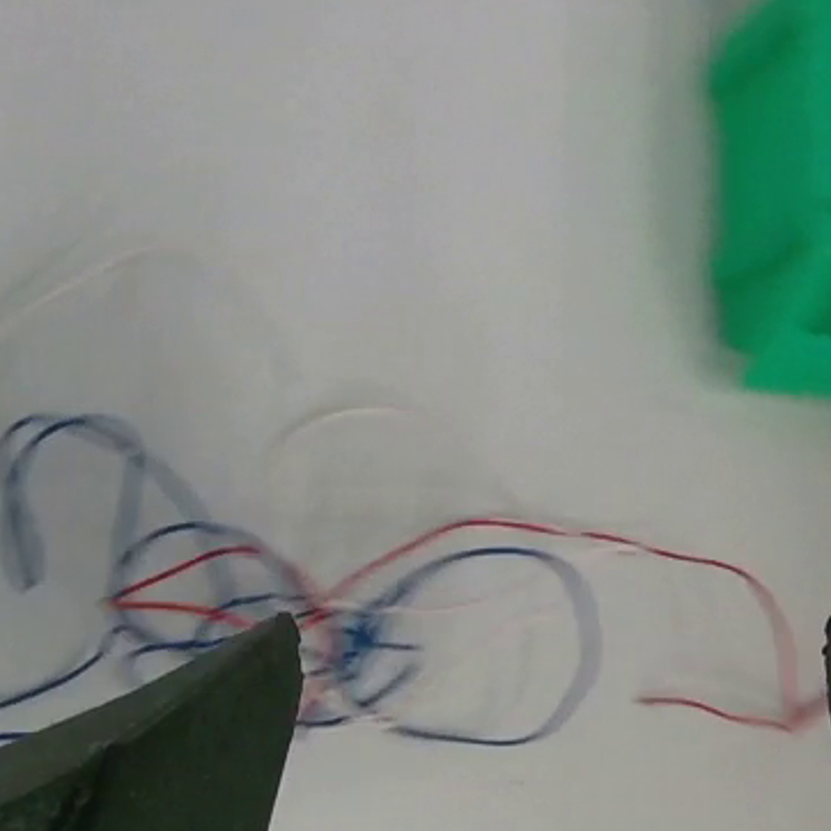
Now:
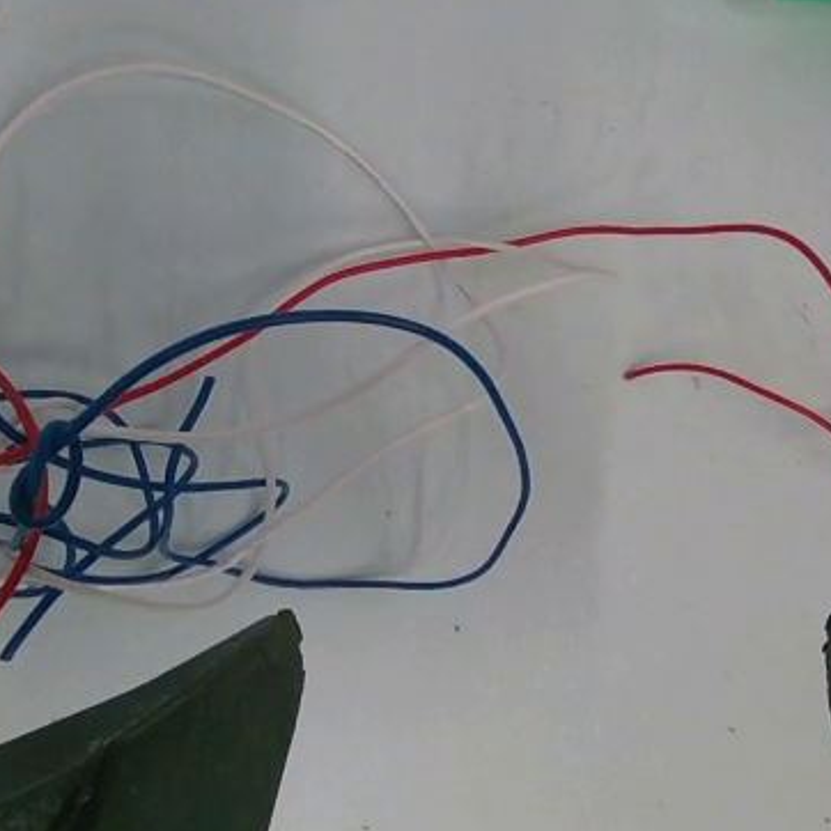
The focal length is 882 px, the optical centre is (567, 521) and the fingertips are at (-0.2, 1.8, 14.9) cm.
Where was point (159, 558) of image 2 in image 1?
[338, 705]
